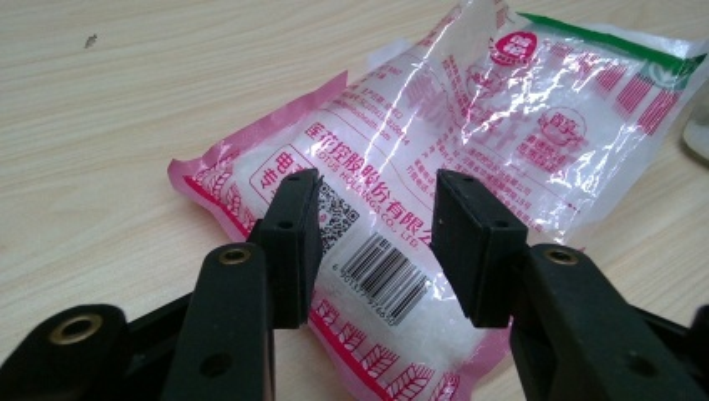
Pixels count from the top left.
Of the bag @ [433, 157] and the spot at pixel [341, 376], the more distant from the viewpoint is the bag @ [433, 157].
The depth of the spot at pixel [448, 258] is 9.6 centimetres.
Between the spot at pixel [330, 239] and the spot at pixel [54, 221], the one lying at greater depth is the spot at pixel [54, 221].
